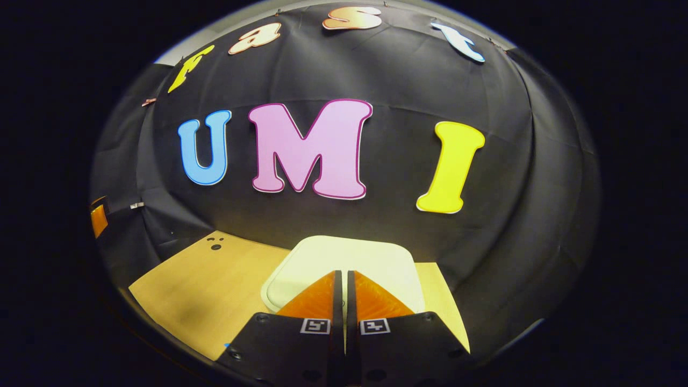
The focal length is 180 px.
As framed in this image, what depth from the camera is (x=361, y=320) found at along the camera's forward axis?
0.067m

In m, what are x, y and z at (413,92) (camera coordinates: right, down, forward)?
(0.172, -0.303, 0.321)

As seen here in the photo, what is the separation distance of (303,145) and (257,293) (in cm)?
51.9

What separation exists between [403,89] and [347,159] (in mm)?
256

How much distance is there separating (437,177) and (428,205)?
9.5 centimetres

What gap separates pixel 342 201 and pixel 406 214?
7.39 inches

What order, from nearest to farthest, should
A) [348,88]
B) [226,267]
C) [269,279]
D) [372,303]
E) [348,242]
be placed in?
[372,303]
[269,279]
[348,242]
[348,88]
[226,267]

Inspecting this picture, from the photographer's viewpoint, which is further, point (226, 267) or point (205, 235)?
point (205, 235)

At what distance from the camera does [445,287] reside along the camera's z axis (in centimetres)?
44.3

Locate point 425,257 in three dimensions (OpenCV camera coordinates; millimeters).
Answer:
(311, 246, 571)

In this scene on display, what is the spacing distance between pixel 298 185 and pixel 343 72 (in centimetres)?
37.4

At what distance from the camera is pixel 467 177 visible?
383 millimetres

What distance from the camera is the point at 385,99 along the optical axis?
0.342 m

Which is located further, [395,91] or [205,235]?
[205,235]

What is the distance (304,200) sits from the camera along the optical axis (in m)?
0.492

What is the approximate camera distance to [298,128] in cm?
39.5

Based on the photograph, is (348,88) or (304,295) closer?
(304,295)

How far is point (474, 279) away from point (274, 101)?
99.8 centimetres

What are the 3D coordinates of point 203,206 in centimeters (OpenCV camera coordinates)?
(-63.1, 3.1, 58.1)

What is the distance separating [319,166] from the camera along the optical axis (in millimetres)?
432

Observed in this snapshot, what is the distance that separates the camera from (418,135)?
1.200 feet

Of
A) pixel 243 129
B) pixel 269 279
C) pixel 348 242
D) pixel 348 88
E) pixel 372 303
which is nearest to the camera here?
pixel 372 303

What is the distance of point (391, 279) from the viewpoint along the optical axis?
0.209 metres
